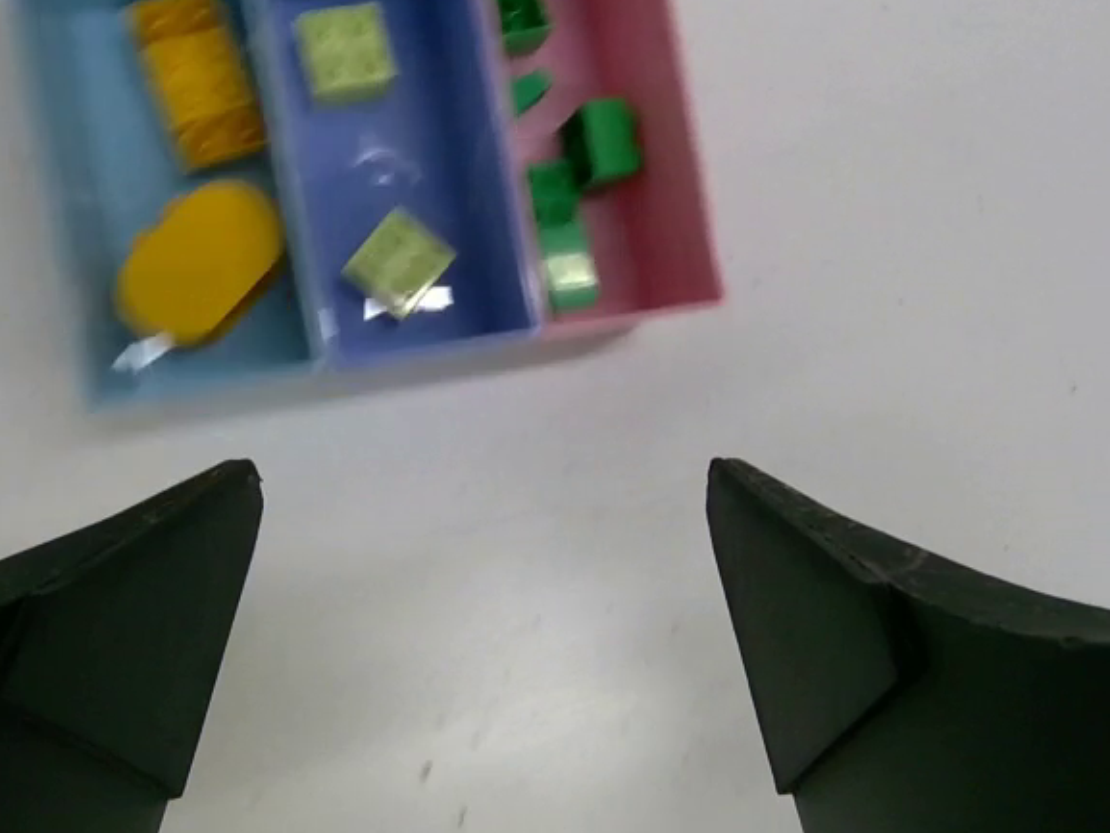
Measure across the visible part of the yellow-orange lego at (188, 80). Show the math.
Physical size ≈ 3.4 cm
Edge pixels: (155, 92), (240, 62)
Apparent size = sqrt((240 - 155)^2 + (92 - 62)^2) = 90 px
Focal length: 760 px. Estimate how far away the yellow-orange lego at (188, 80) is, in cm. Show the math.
Distance = focal length * physical size / apparent size = 760 * 3.4 / 90 = 28.7 cm
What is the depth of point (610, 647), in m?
0.348
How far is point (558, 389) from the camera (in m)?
0.344
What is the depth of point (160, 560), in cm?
11.0
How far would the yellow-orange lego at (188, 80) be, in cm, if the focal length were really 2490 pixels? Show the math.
Distance = focal length * physical size / apparent size = 2490 * 3.4 / 90 = 94.1 cm
